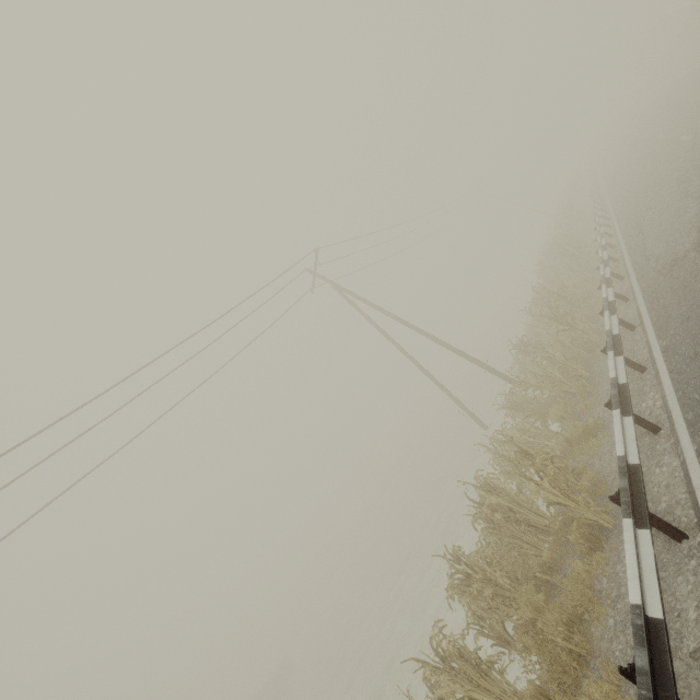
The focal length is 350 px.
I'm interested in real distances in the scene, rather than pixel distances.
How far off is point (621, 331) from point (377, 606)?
65.6ft

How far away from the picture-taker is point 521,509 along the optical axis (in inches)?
287

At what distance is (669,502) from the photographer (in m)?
4.84

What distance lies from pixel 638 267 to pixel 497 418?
11.6 m

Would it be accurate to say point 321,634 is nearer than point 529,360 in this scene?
No

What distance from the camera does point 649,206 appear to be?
12.9m

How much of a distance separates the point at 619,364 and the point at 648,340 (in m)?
1.71

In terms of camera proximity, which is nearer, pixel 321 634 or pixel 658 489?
pixel 658 489

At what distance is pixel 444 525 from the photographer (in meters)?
17.7

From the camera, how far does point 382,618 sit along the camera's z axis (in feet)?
60.5

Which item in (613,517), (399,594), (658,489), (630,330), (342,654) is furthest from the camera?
(342,654)

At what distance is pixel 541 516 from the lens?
718 cm

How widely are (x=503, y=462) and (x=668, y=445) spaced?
4.51 meters

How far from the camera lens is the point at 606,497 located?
6176mm

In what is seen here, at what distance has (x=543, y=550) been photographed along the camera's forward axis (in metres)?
6.80

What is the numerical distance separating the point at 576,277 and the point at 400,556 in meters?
19.3

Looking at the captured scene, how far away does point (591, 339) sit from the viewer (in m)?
10.7

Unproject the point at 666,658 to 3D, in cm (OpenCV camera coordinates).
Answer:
(269, 263, 298)

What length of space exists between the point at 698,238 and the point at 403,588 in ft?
61.3

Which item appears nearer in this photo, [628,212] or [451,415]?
[628,212]

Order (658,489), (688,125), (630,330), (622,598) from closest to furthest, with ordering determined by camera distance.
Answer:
(622,598) → (658,489) → (630,330) → (688,125)
